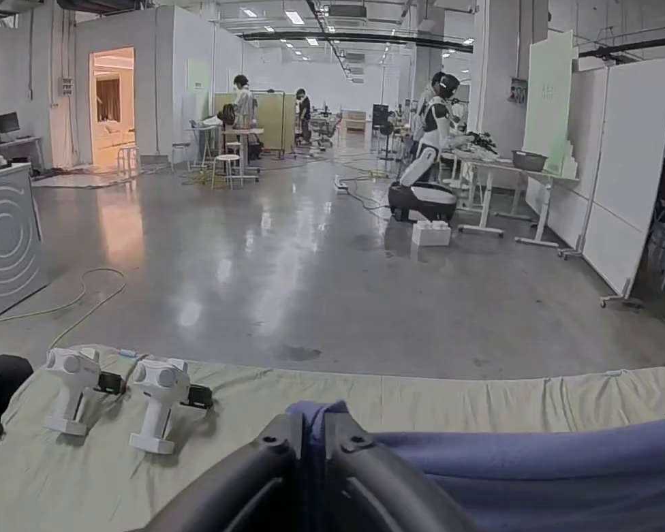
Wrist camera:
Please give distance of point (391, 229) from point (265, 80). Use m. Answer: 4.401 meters
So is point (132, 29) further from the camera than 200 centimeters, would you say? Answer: yes
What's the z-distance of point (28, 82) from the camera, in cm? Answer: That's 476.6 centimeters.
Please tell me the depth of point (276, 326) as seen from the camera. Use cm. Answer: Approximately 204.7 centimeters.
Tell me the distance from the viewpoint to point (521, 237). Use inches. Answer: The camera is 142.7 inches from point (521, 237).
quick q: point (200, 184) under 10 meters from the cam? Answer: yes
